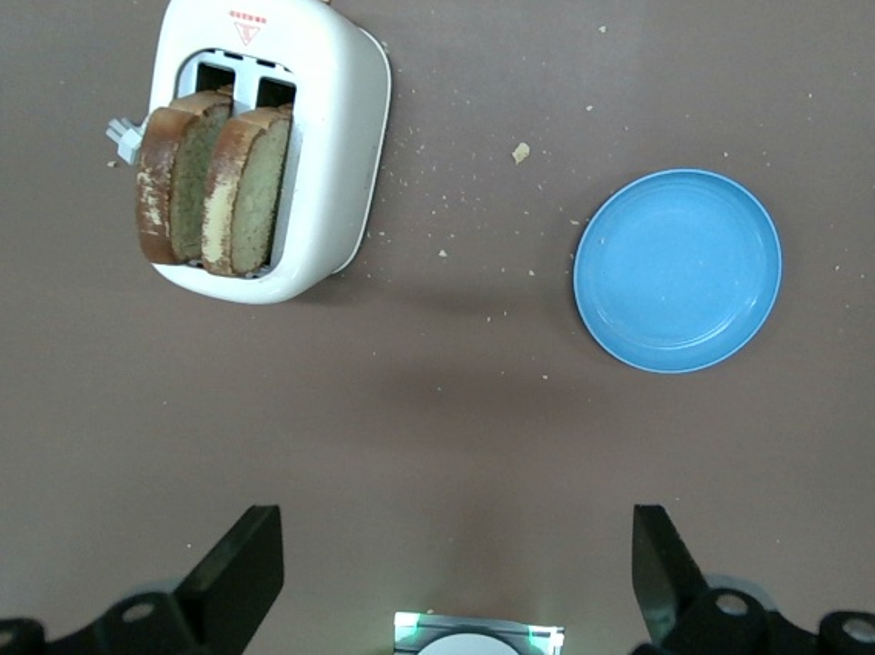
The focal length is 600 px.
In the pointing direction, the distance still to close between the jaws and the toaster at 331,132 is 25.6 centimeters.
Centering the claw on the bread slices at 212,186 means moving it 15.4 centimeters left and 10.7 centimeters up.
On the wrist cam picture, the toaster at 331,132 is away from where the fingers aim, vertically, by 15.0 centimeters up.
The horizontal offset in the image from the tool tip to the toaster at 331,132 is 10.4 centimeters left.
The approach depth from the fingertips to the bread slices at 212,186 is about 18.7 centimeters.
